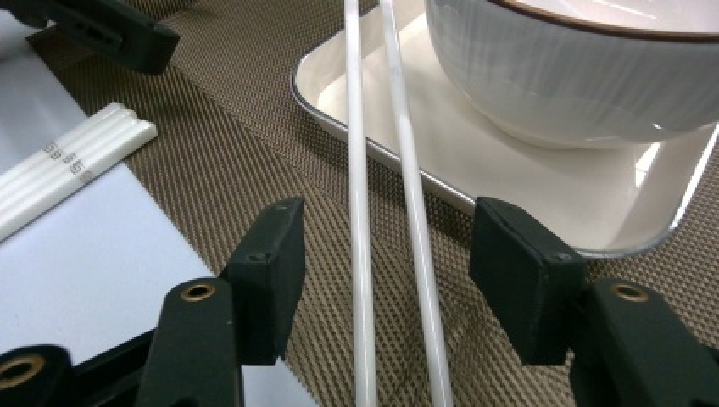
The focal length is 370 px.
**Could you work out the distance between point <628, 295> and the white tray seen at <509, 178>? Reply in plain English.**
Estimated: 82 mm.

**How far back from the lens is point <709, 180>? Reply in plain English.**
137 mm, roughly.

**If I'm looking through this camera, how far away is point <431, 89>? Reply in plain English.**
The camera is 170 mm from point <431, 89>.

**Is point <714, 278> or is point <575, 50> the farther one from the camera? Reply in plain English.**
Looks like point <714, 278>.

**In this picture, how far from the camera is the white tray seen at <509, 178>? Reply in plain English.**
The depth is 139 mm.

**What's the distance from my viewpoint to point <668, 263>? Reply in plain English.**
120 mm, roughly.

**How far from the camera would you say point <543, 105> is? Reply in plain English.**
Approximately 102 mm.

